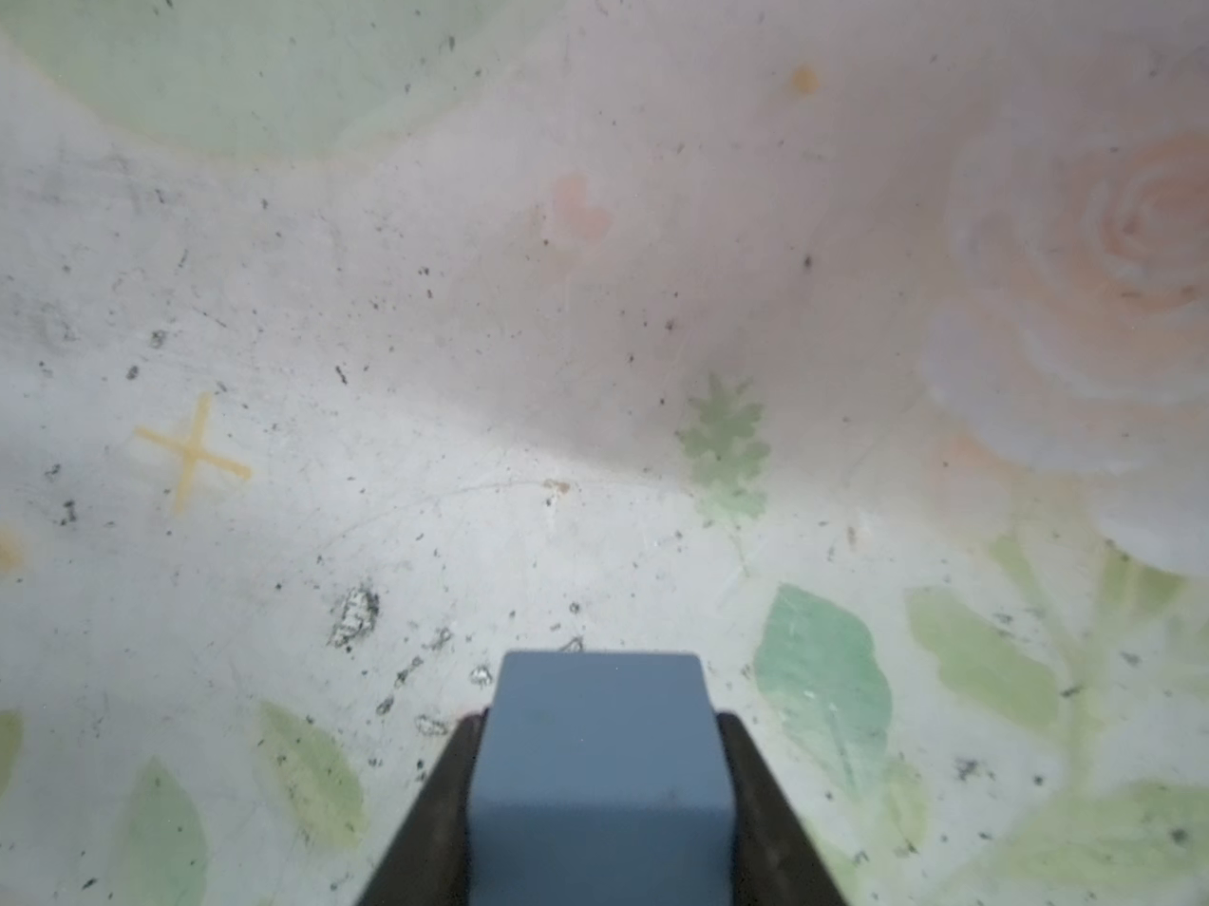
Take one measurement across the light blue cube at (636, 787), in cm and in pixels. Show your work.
True span ≈ 3.1 cm
Edges: (470, 787), (731, 787)
Span in pixels = 731 - 470 = 261 px
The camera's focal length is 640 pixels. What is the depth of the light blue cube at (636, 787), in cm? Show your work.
Distance from the camera = focal length · true span / span in pixels = 640 · 3.1 / 261 = 7.6 cm
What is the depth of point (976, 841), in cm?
16.1
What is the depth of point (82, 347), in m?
0.17
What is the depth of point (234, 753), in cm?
17.8
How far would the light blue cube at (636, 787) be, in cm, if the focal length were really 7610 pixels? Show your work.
Distance from the camera = focal length · true span / span in pixels = 7610 · 3.1 / 261 = 90.4 cm
